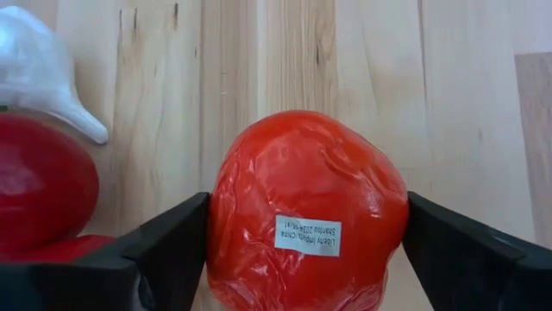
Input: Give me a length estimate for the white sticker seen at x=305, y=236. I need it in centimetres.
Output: Approx. 1.9 centimeters.
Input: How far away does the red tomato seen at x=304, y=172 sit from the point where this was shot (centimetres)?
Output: Approx. 8.6 centimeters.
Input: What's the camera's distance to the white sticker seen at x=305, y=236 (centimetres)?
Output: Approx. 8.3 centimeters.
